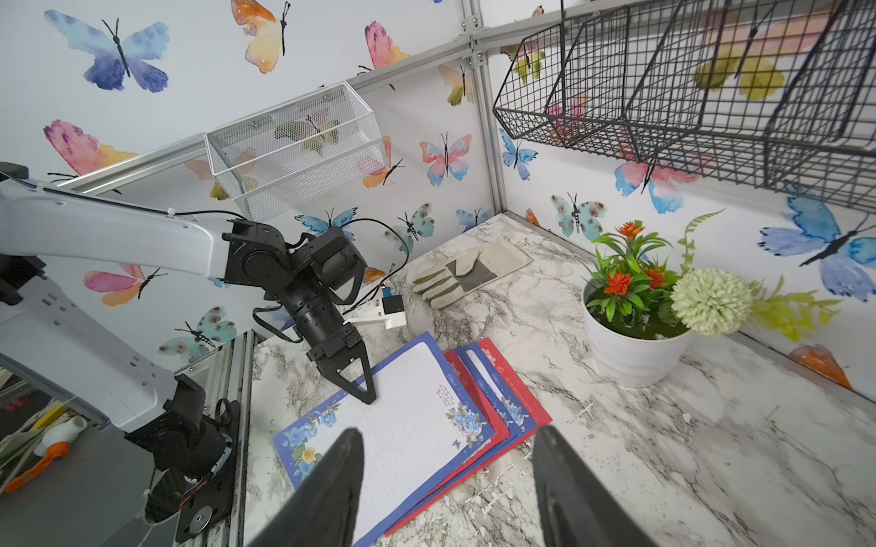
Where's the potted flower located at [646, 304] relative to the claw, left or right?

Right

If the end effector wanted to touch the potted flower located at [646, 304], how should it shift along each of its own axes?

Right 236 mm, down 102 mm, forward 240 mm

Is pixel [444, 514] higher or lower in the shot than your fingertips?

Lower

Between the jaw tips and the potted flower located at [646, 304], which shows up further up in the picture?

The potted flower located at [646, 304]

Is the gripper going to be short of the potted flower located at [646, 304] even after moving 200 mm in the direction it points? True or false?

True

